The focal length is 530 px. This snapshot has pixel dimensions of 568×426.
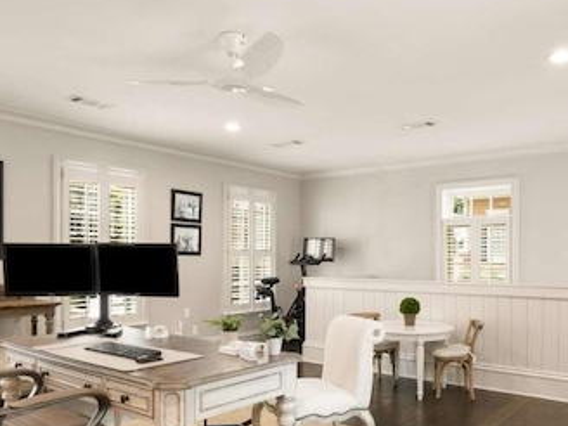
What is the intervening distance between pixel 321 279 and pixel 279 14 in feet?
12.6

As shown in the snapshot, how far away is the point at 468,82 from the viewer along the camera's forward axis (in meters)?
3.92

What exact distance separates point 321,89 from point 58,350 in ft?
8.67

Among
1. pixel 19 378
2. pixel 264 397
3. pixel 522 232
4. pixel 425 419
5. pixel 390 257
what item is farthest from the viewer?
pixel 390 257

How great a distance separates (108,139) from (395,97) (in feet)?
10.2

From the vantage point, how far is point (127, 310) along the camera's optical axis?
5681 millimetres

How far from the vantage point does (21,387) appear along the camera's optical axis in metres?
2.98

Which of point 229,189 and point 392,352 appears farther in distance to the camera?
point 229,189

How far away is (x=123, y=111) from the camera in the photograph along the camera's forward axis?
4.96 meters

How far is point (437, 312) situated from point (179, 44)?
363cm

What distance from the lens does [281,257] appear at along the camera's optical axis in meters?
7.89

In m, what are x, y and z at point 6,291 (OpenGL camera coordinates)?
(-1.63, -0.48, -3.21)

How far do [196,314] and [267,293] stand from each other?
3.90ft

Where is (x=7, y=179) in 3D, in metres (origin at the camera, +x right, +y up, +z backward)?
(-2.48, 0.29, -4.98)

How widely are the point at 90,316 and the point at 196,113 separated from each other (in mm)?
2303

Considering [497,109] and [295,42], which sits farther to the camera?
[497,109]

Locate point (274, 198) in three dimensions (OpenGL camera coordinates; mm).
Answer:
(-118, 198, -7808)

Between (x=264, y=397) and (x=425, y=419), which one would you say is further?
(x=425, y=419)

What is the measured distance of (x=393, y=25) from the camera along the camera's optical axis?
299 centimetres

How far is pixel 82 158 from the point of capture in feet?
18.2

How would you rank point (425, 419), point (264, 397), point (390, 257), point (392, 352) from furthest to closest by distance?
point (390, 257)
point (392, 352)
point (425, 419)
point (264, 397)

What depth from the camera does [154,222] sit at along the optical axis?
20.1ft

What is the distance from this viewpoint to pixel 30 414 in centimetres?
241
